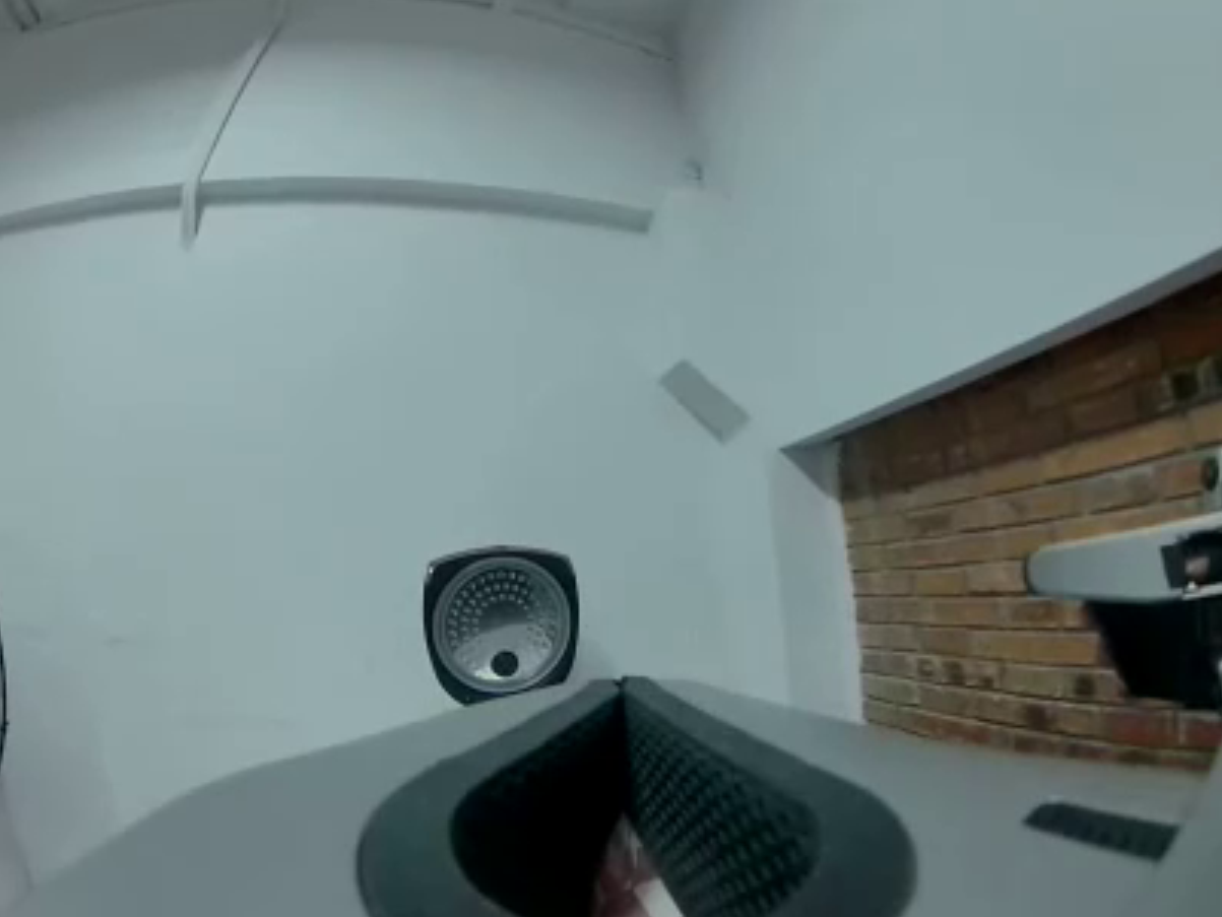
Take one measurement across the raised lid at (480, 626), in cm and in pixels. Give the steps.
Real size: about 25.6 cm
Edges: (425, 626), (577, 626)
Size in pixels = 577 - 425 = 152 px
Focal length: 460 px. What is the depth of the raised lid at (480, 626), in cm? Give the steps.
Distance = focal length * real size / size in pixels = 460 * 25.6 / 152 = 77.5 cm
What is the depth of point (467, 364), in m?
0.997
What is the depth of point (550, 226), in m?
1.150
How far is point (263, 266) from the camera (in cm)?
87.6
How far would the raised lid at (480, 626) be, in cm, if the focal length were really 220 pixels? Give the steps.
Distance = focal length * real size / size in pixels = 220 * 25.6 / 152 = 37.1 cm
